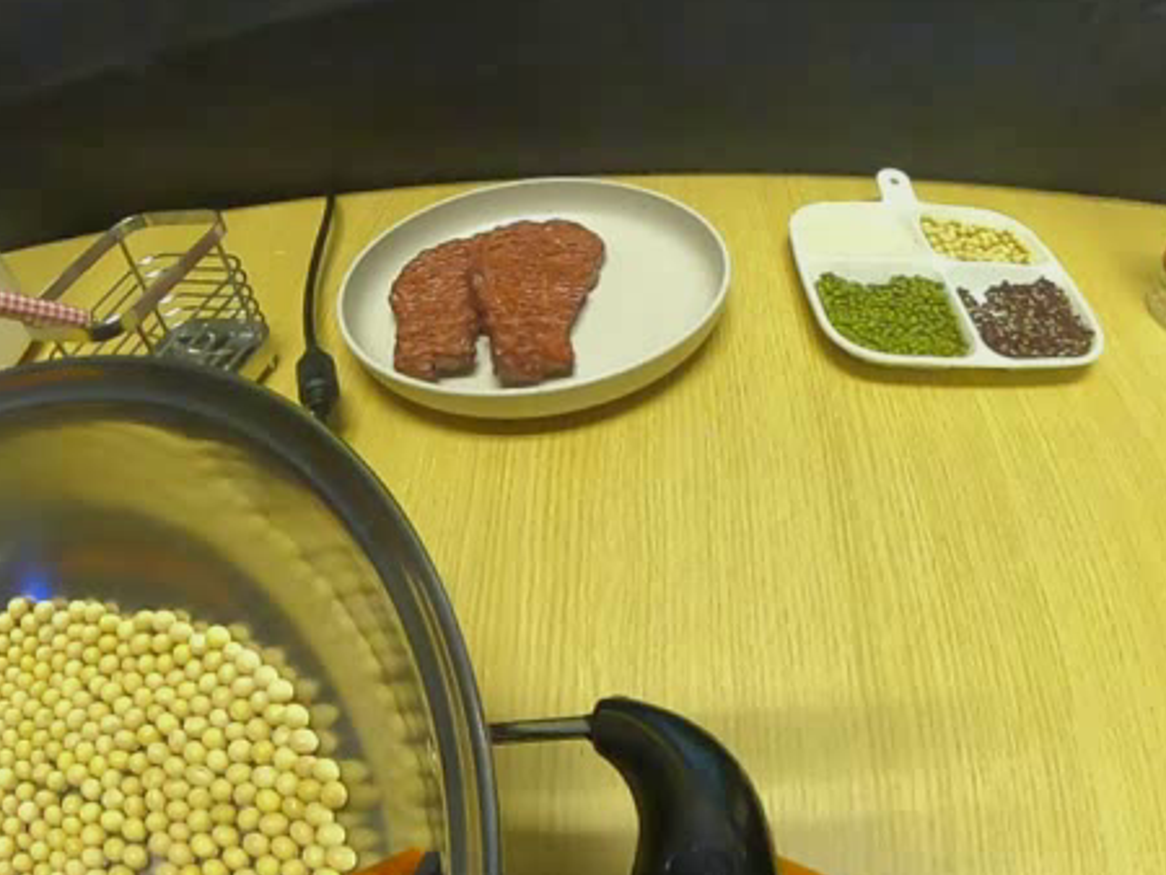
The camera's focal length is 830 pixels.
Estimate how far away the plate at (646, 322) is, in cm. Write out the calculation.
Real size ~ 20.7 cm
Edges: (338, 314), (728, 281)
Size in pixels = sqrt((728 - 338)**2 + (314 - 281)**2) = 391 px
Distance from the camera = focal length * real size / size in pixels = 830 * 20.7 / 391 = 43.9 cm
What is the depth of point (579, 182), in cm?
46.9
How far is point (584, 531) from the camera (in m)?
0.341
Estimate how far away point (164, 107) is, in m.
0.461
